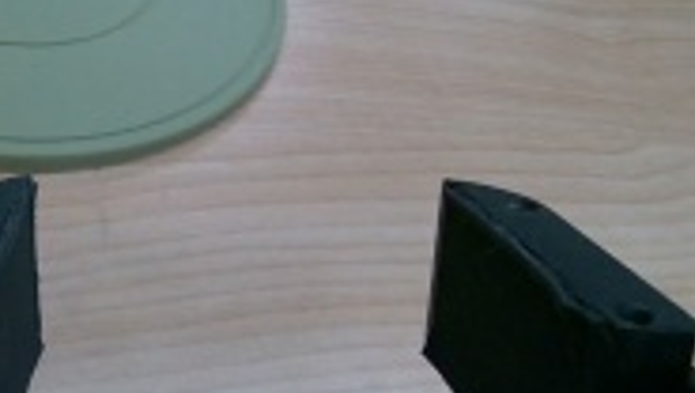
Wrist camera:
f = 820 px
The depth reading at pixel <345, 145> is 22.2 cm.
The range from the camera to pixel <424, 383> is 18.2 cm.
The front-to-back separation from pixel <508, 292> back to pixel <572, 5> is 21.7 cm.
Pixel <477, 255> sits 9.8 cm from the camera.
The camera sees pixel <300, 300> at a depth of 18.4 cm.
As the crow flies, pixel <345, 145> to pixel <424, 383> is 6.9 cm.
